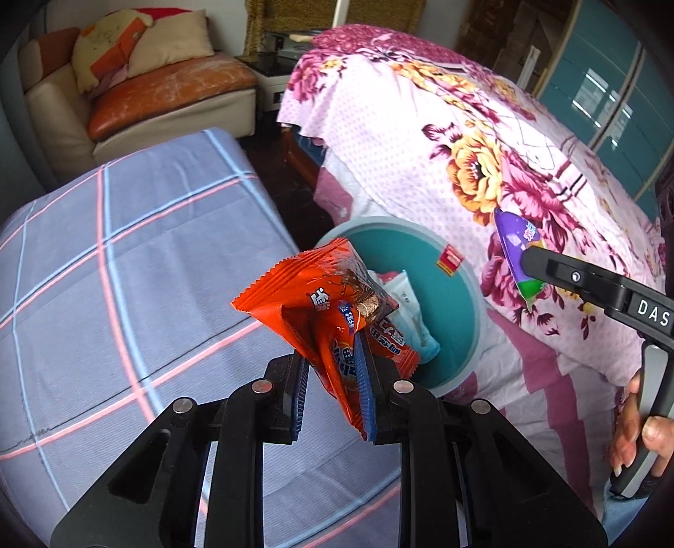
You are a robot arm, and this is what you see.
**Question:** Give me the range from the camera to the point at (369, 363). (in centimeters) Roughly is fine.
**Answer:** 9 centimeters.

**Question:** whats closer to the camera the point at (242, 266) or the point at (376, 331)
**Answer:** The point at (376, 331).

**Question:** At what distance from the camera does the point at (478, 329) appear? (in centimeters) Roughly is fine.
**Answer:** 28 centimeters.

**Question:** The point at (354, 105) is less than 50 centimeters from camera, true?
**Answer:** Yes.

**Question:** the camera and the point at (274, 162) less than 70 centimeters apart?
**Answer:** No.

